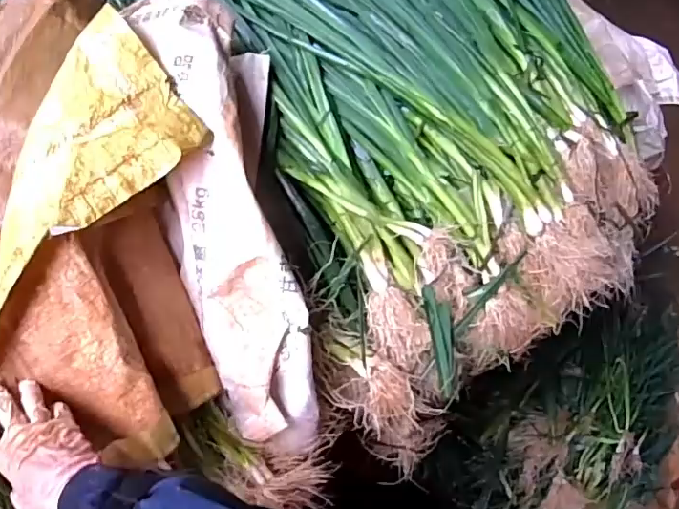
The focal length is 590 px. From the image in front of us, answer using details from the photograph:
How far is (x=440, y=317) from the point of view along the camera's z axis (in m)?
0.645

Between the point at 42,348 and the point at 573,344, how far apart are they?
123.6 cm

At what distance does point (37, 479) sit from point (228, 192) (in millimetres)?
300

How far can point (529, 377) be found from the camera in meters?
1.280

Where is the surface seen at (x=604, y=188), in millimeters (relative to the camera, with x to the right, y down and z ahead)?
(343, -82, 695)

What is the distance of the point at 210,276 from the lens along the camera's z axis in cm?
55.5

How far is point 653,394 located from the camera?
1422 millimetres

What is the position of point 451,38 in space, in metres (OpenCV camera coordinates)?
(0.135, -0.246, 0.638)

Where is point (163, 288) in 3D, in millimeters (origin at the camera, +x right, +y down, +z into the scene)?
(-181, 36, 584)

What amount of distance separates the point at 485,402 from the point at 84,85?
3.516ft

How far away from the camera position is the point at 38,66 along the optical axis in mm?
539

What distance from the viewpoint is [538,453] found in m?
1.195

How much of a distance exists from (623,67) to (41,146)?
77.2 centimetres

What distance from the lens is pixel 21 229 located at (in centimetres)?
44.3

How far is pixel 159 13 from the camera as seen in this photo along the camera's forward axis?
0.561m

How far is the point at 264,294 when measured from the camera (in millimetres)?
569
